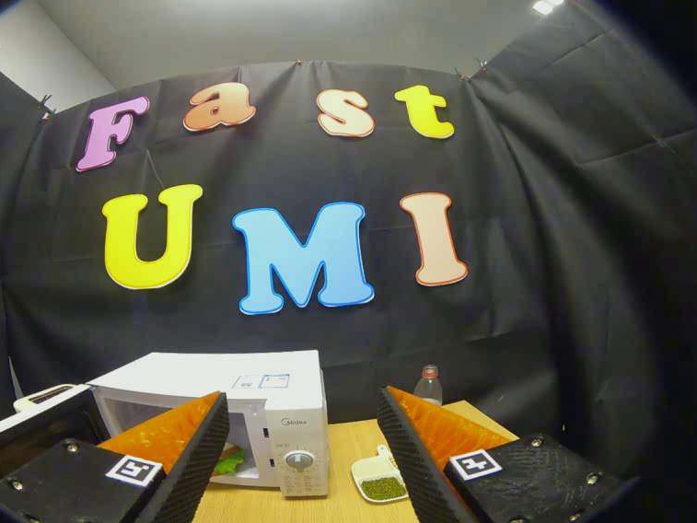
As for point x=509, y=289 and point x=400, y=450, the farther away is point x=509, y=289.
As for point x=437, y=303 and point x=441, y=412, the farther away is point x=437, y=303.
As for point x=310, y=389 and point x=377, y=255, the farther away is point x=377, y=255.
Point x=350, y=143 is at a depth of 83.5 centimetres.
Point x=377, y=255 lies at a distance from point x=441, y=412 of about 69.8 centimetres.
